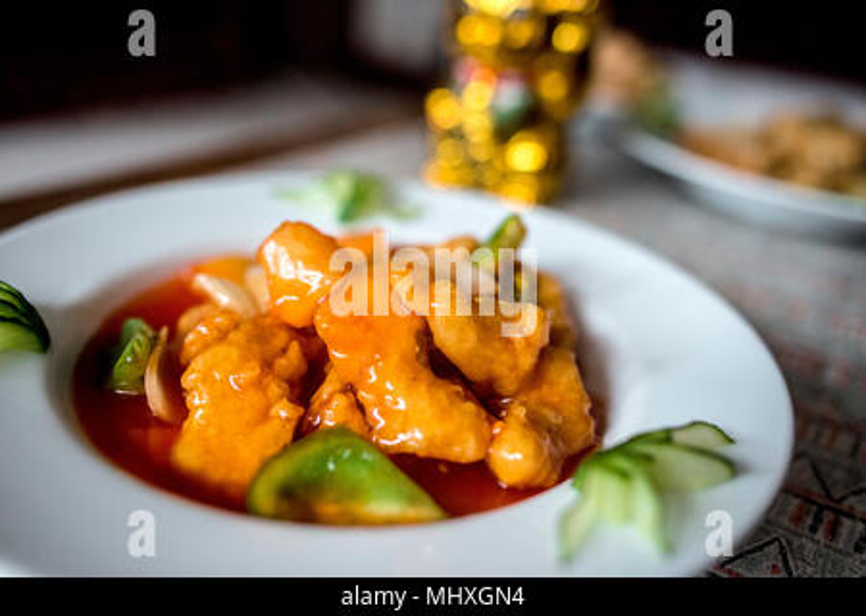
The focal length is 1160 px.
Query: Determine the length of the green vegetable piece located at [337, 484]. (Unit: cm) Answer in a sentence.
Result: Measured end to end, the green vegetable piece located at [337, 484] is approximately 5.4 centimetres.
Query: Let me know the depth of the green vegetable piece located at [337, 484]. (Unit: cm) Answer in a sentence.
Result: Seen from the camera, the green vegetable piece located at [337, 484] lies at a depth of 33.7 centimetres.
Query: Estimate the distance between the camera and the fried chicken piece located at [241, 403]. (Unit: cm) Answer in a sentence.
Result: From where the picture was taken, the fried chicken piece located at [241, 403] is about 36.7 centimetres away.
Query: For my lab report, what is the width of the fried chicken piece located at [241, 403]? (Unit: cm) Answer in a sentence.
Result: To fit around the fried chicken piece located at [241, 403], the fingers should spread 3.8 centimetres.
Query: The green vegetable piece located at [337, 484] less wide than 1 centimetre? Answer yes or no.
Result: no
Query: Give an estimate of the overall length of the fried chicken piece located at [241, 403]. (Unit: cm) Answer in a sentence.
Result: The longest side of the fried chicken piece located at [241, 403] is approximately 5.7 centimetres.
Query: The garnish on plate rim located at [643, 482] or the sliced onion located at [162, 384], which one's closer? Answer in a sentence.
Result: Out of the sliced onion located at [162, 384] and the garnish on plate rim located at [643, 482], closest to the camera is the garnish on plate rim.
